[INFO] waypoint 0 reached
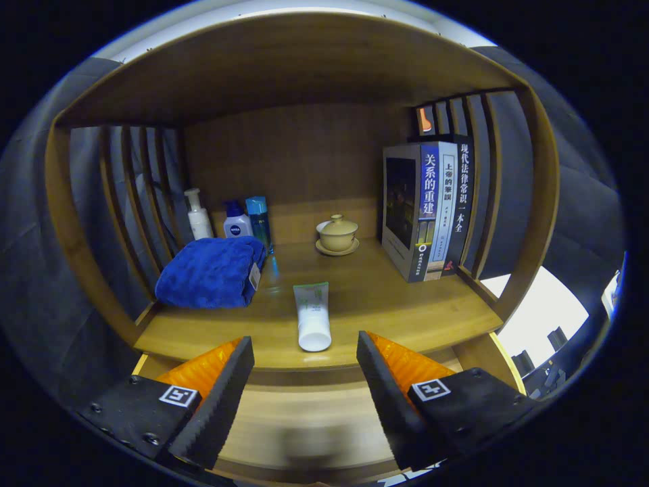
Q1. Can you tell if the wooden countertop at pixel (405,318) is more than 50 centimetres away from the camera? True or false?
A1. false

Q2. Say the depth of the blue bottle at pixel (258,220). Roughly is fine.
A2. Roughly 43 centimetres.

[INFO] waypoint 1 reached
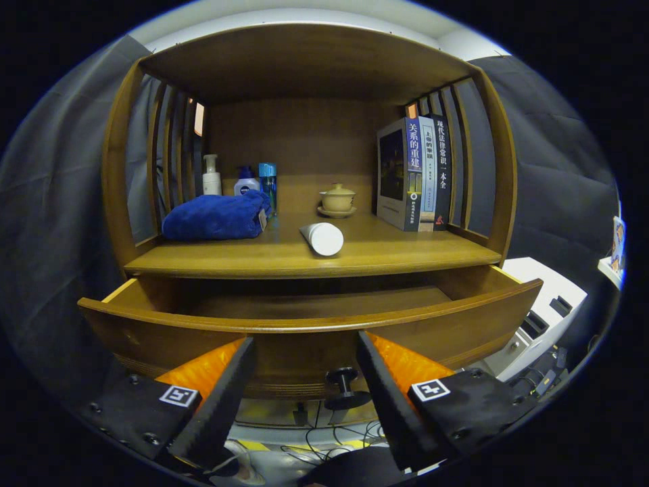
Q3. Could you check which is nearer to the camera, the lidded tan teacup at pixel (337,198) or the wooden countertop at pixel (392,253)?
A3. The wooden countertop is closest.

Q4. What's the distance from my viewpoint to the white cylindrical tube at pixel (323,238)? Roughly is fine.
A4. 25 centimetres, roughly.

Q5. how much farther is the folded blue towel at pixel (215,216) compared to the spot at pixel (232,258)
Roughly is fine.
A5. Close to 5 centimetres.

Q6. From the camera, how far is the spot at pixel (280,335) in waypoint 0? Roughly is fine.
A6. Maybe 26 centimetres.

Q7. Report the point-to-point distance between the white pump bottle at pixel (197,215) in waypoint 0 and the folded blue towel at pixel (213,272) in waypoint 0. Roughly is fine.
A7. My estimate is 20 centimetres.

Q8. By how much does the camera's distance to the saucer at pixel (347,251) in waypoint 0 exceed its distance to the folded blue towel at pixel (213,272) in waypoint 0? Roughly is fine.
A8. Roughly 14 centimetres farther from the camera.

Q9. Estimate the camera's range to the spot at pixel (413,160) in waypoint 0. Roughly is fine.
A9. Depth: 29 centimetres.

